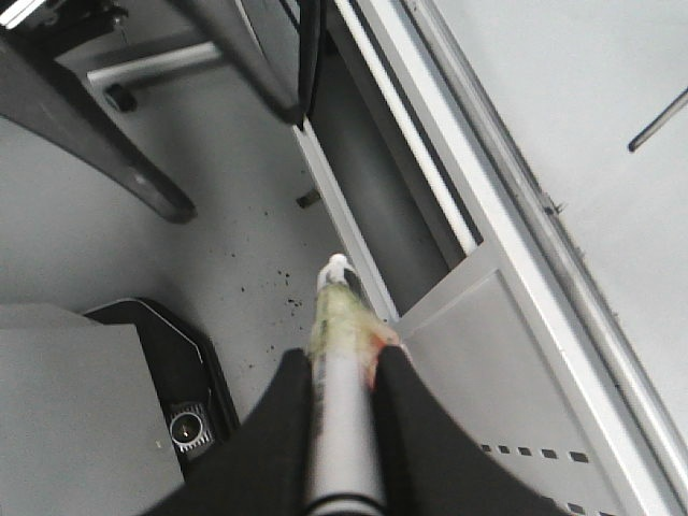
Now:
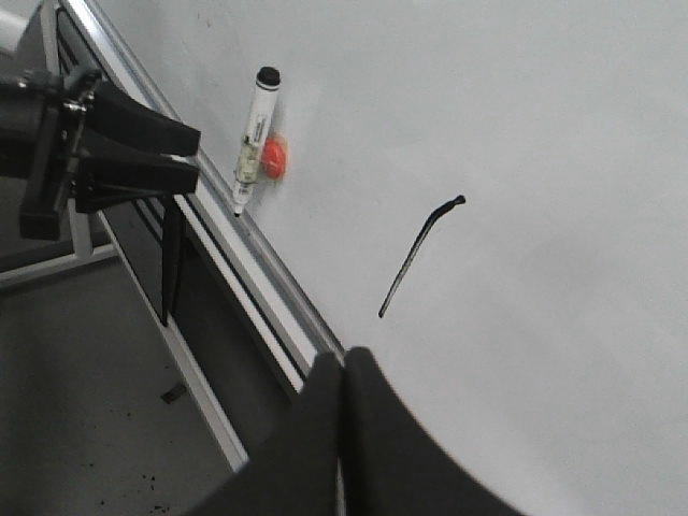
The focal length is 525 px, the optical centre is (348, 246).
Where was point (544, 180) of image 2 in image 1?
out of view
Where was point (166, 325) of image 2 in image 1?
[302, 128]
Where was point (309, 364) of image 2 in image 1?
[480, 199]
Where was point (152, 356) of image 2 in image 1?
[287, 159]
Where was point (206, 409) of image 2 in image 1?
[341, 223]
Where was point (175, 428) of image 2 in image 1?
[308, 232]
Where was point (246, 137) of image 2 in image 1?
out of view
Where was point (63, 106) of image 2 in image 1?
out of view
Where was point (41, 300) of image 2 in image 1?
[183, 91]
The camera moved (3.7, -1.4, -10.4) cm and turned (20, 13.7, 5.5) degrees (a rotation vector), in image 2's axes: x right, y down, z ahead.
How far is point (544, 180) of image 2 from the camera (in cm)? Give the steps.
Same point in image 1: out of view, so can't triangulate
Estimated depth ≈ 21.7 cm
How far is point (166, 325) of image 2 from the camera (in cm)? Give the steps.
Same point in image 1: (302, 128)
Lens distortion: small
Without the rotation = (302, 128) rotated by (-20, -13.7, -5.5) degrees = (168, 324)
Parallax in x = 168 - 166 = 2 px, too small to triangulate
Estimated depth ≈ 80.5 cm
